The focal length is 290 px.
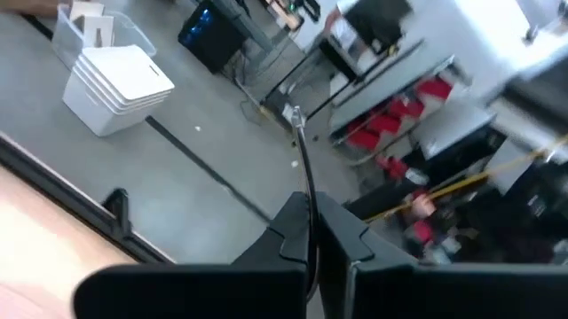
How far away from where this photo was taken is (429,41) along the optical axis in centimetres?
326.1

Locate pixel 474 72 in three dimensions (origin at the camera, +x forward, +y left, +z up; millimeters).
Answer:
(3230, -2167, 963)

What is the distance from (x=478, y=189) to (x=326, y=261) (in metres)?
3.96

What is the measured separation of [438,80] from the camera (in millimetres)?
3358

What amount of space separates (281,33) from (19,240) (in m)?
2.92

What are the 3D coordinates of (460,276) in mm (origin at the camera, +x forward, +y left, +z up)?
(34, -21, -14)

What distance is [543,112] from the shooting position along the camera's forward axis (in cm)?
306.8

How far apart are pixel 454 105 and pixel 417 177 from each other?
8.042 ft

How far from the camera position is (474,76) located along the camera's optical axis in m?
3.24

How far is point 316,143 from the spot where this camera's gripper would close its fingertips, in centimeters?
345.8

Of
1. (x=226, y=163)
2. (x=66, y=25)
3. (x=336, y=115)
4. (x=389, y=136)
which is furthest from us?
(x=336, y=115)

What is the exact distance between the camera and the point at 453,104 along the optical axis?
3593 millimetres

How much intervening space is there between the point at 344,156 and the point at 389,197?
2.28 m

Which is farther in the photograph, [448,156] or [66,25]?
[448,156]

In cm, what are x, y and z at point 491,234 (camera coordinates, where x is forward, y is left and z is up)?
(305.9, -223.5, -82.7)

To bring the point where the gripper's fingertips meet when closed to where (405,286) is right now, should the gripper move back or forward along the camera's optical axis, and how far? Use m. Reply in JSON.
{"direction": "back", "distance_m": 0.068}

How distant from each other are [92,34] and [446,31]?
3.35 m

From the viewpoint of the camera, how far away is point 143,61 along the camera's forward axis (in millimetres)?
1554

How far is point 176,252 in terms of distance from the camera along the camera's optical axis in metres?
1.42

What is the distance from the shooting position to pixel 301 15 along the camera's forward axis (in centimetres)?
258.9

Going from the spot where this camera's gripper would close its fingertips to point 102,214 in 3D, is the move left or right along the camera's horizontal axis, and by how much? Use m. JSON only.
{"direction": "left", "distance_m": 0.259}

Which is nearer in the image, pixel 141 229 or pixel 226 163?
pixel 141 229

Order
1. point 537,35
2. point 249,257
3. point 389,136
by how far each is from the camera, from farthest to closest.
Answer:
point 389,136
point 537,35
point 249,257

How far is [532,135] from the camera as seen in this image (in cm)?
311.1

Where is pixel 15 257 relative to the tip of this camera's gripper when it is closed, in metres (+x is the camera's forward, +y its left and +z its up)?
(0.210, 0.308, -0.093)

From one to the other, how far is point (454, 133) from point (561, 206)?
119.8 cm

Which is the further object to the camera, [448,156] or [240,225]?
[448,156]
